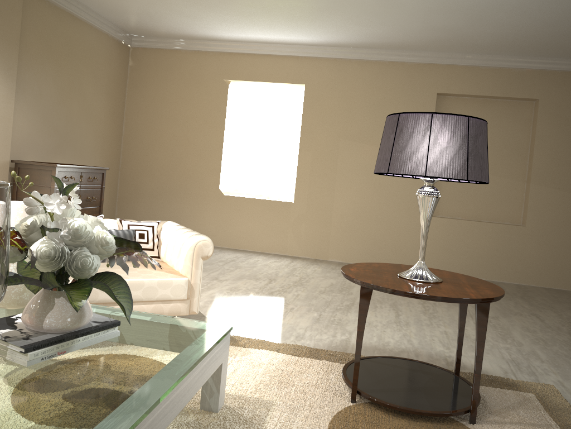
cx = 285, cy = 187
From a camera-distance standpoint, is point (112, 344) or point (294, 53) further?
point (112, 344)

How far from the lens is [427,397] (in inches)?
78.3

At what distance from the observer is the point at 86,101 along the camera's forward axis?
518cm

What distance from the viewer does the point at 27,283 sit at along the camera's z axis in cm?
145

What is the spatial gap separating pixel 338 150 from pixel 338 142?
9 cm

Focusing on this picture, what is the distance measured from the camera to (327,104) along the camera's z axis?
218 inches

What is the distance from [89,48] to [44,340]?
441 cm

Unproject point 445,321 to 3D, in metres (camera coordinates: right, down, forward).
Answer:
(1.10, 0.92, 3.40)

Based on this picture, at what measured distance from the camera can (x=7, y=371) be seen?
6.62 m

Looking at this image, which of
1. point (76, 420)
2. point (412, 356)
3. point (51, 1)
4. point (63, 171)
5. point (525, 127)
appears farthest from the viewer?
point (76, 420)

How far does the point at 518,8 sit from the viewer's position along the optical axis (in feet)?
12.6

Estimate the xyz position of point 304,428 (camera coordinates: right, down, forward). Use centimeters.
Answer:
(7, 84, 173)

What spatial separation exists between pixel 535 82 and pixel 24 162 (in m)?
4.97

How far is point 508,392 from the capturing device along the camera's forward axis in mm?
2219

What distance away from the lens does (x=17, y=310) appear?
6.84m

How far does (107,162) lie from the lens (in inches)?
225

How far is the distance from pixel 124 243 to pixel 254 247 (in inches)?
161

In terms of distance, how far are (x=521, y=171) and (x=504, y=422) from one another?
3.93m

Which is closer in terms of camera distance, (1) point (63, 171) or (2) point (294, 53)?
(1) point (63, 171)

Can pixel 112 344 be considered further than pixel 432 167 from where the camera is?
Yes

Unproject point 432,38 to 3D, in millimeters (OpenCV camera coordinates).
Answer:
(1436, -1461, 4825)

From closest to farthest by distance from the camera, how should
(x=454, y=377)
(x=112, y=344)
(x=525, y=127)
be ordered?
(x=454, y=377)
(x=525, y=127)
(x=112, y=344)

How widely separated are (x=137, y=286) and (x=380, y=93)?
153 inches
